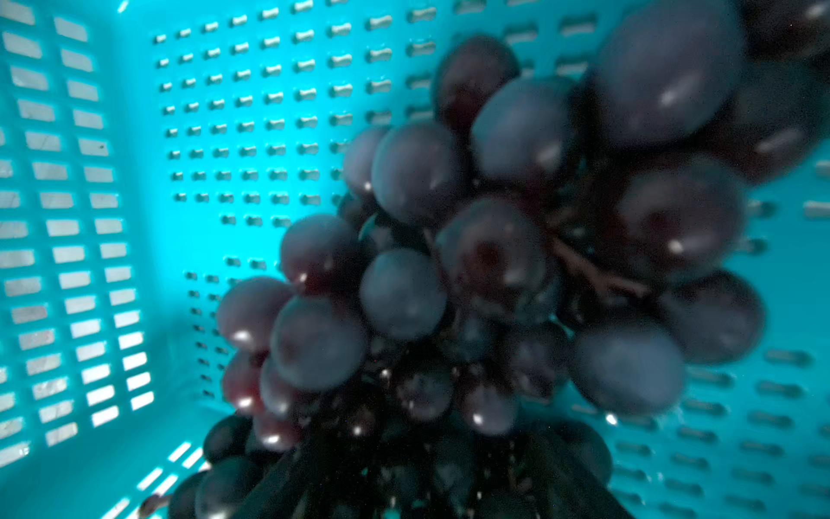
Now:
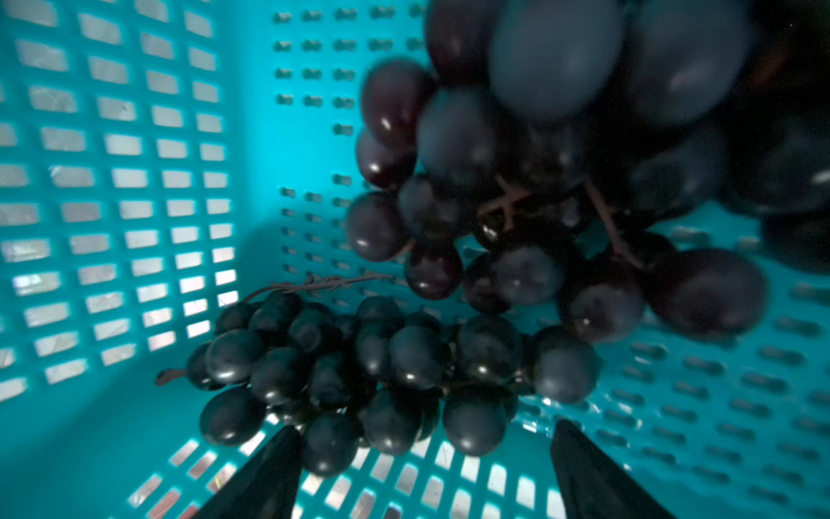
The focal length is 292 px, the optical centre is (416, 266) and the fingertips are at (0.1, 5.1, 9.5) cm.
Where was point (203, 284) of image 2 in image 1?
[108, 372]
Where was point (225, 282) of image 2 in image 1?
[135, 366]
